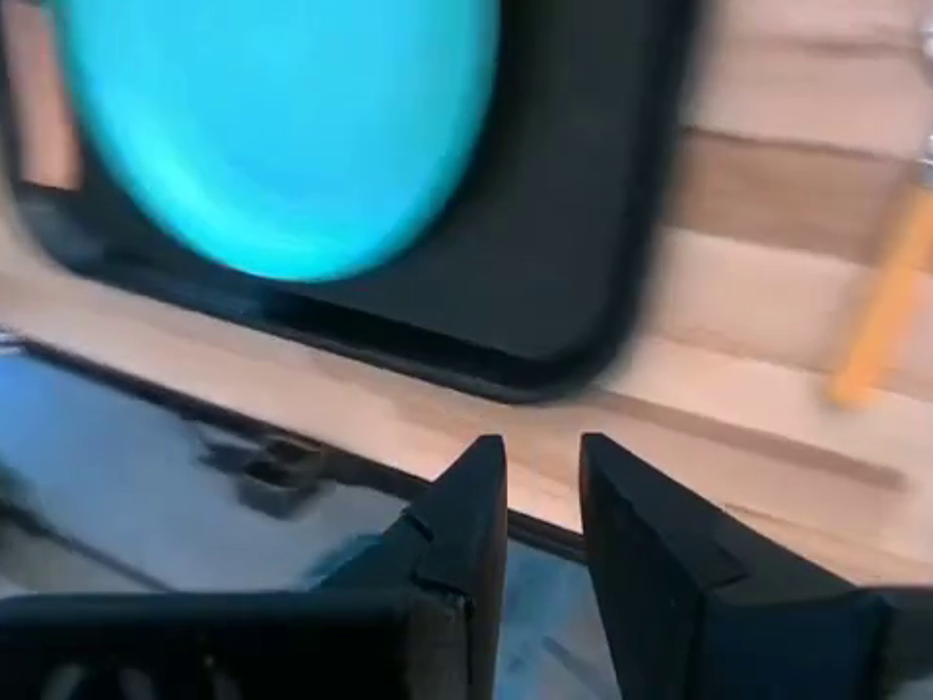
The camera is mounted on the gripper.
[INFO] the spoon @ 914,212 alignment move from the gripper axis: 0.157 m to the right, 0.020 m up
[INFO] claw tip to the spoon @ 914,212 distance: 0.221 m
